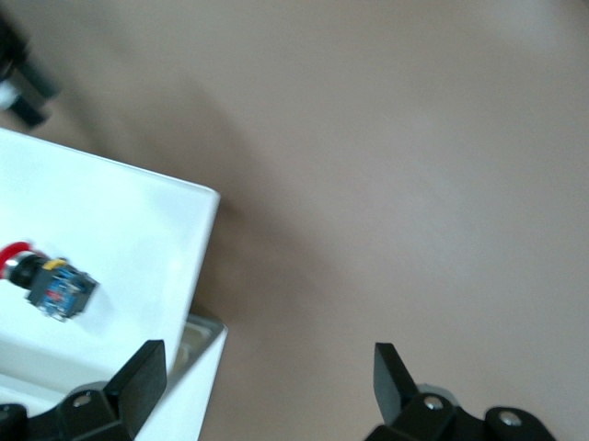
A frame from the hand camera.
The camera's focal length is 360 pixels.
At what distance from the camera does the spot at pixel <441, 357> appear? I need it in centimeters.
43.3 cm

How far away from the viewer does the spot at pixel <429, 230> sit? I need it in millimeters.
425 mm

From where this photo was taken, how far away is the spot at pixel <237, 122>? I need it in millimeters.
444 mm

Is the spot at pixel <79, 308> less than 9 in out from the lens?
No

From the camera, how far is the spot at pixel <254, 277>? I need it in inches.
17.9 in

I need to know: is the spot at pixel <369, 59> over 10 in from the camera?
Yes

